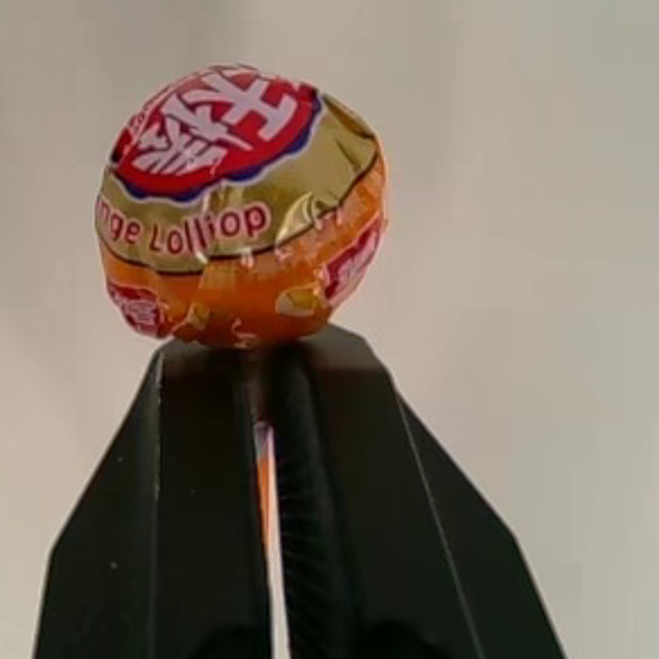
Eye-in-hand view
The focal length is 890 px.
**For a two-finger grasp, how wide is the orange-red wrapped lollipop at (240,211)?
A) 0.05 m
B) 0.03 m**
B)

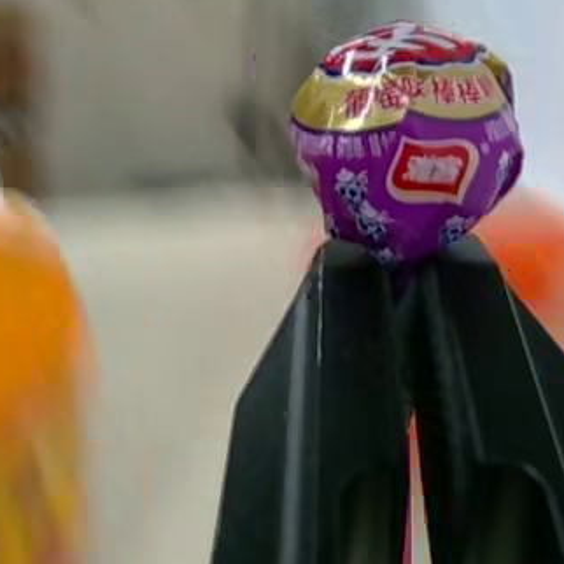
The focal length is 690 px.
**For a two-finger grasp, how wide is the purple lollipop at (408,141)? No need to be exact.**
0.03 m.

